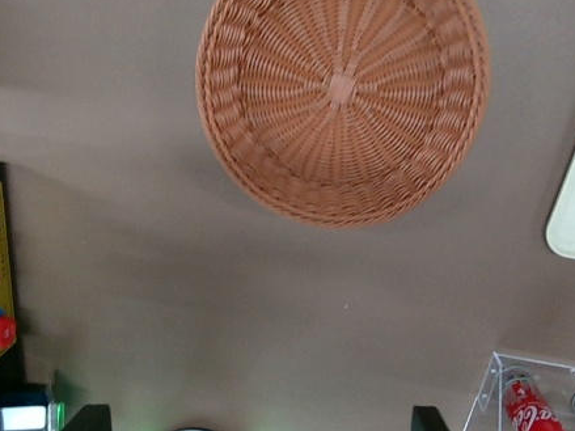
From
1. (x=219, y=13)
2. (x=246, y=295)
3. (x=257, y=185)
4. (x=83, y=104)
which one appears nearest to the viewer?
(x=219, y=13)

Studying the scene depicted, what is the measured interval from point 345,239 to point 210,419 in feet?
1.13

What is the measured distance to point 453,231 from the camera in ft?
1.99

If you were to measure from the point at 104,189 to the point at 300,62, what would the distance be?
0.935ft

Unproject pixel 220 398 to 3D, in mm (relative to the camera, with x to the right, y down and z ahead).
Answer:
(-96, 264, 717)

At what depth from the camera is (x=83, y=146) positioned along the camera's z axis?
0.62 metres

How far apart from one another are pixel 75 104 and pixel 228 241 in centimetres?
23.9

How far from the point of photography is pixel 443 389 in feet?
2.22

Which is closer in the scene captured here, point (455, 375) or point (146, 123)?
point (146, 123)

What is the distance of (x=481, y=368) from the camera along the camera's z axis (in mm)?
660

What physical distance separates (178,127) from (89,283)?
249 millimetres

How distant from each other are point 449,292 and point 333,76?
0.987ft

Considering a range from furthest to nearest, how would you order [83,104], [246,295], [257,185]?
[246,295] → [83,104] → [257,185]

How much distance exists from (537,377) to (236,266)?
42.3 cm

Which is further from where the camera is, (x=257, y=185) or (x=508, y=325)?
(x=508, y=325)

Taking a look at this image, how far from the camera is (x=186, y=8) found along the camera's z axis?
1.845ft

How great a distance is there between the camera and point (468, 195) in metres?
0.59

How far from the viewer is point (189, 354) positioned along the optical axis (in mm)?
699

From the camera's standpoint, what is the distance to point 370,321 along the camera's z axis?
0.66 meters

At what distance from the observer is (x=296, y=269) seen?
64.3 centimetres

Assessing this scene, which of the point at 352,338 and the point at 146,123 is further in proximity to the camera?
the point at 352,338

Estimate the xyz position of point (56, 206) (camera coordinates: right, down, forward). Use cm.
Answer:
(-29.0, -1.0, 64.9)

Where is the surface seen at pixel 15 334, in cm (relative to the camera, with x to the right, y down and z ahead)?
(-35.9, 15.8, 66.8)
